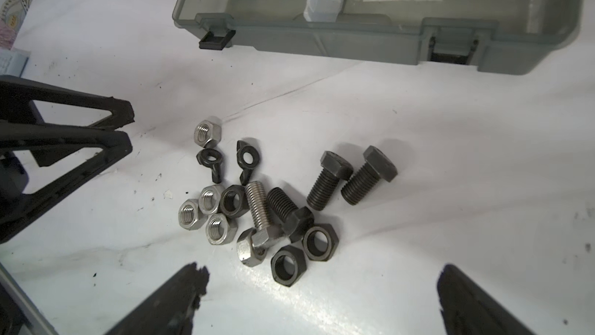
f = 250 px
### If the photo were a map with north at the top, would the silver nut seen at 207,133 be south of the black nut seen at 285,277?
no

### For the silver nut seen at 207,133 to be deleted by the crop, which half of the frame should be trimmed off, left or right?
left

